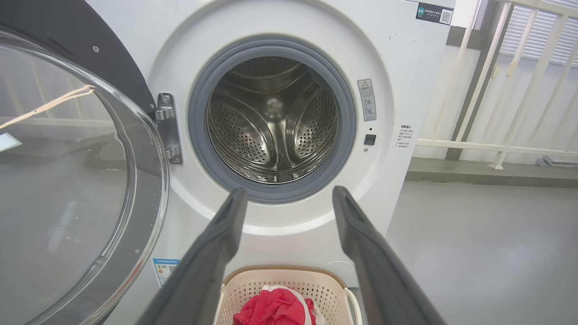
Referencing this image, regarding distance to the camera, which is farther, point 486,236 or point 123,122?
point 486,236

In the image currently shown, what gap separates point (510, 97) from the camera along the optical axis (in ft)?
4.475

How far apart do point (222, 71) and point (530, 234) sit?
1.483 metres

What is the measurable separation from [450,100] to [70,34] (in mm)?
1820

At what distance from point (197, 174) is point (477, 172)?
178.8cm

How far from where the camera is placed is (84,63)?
0.244m

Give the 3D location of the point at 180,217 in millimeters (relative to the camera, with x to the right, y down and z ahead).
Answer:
(-255, 100, 503)

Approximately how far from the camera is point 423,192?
1329mm

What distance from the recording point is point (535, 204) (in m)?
1.262

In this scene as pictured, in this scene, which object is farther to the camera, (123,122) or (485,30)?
(485,30)

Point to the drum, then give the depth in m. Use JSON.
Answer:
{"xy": [273, 119], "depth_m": 0.804}

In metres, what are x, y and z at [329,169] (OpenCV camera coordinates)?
(0.086, -0.011, 0.499)

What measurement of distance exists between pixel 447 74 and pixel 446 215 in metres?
0.915

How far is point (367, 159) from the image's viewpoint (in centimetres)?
49.4

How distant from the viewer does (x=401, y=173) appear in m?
0.494

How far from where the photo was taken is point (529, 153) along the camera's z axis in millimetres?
1498

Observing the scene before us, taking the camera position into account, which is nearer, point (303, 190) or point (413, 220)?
point (303, 190)

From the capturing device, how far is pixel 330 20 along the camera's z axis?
1.223ft

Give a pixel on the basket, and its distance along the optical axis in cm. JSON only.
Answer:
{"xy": [246, 282], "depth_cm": 55.6}
